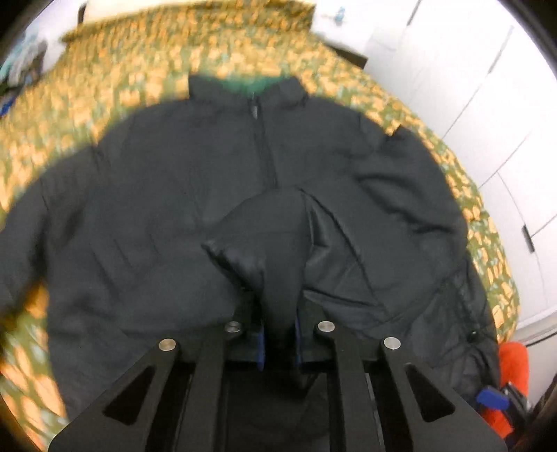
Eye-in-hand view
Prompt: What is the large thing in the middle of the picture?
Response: It is a crumpled black garment that looks like a jacket.

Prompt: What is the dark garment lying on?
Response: It is lying on a yellowish patterned cloth.

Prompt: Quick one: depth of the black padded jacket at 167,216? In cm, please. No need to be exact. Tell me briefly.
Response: Close to 18cm.

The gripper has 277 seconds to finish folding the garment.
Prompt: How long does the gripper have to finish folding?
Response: 277 seconds

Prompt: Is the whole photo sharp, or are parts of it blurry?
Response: Parts of it are soft and blurry, especially toward the top and left.

